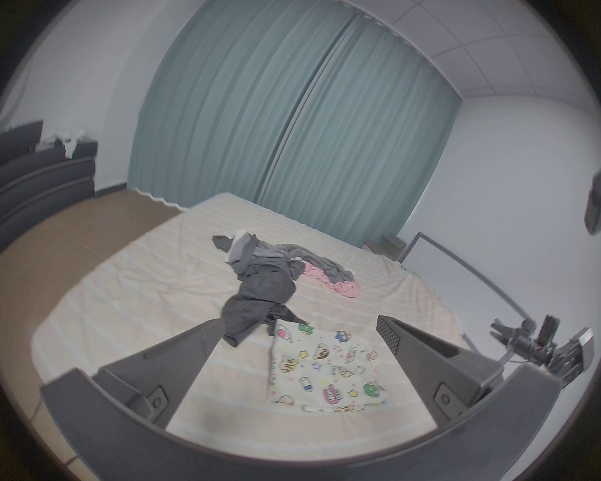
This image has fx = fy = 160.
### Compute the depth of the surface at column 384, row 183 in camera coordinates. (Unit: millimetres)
1601 mm or so.

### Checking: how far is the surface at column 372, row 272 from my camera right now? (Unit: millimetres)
Maybe 1141 mm.

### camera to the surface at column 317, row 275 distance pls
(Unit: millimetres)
Estimated at 746 mm.

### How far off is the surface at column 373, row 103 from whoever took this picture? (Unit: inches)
I'd say 48.2 in.

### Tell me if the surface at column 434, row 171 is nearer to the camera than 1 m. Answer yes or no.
No.

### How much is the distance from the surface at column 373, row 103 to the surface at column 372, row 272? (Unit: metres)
Best guess: 1.615 m.

